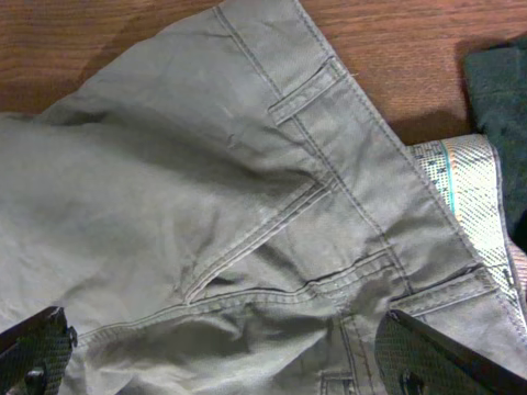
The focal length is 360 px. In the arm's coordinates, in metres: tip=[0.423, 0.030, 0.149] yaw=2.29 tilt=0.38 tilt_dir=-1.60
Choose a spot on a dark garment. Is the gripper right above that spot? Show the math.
Dark garment: pixel (519, 75)
Going straight down, the gripper lands at: (284, 219)
Error right in the image ≈ 0.118 m
Error up in the image ≈ 0.083 m
Image right, in the arm's axes = (cos(yaw), sin(yaw)) = (cos(2.29), sin(2.29)) = (-0.659, 0.752)
Image up, in the arm's axes = (-sin(yaw), cos(yaw)) = (-0.752, -0.659)
Move = error right × image right + error up × image up = 0.118 × (-0.659, 0.752) + 0.083 × (-0.752, -0.659) = (-0.140, 0.034) m
Target = tip + move = (0.423, 0.030) + (-0.140, 0.034) = (0.283, 0.064) m
Distance to move = √((-0.140)² + 0.034²) = 0.144 m
Lined up (within 0.02 m)? 0.144 ≥ 0.02, so no
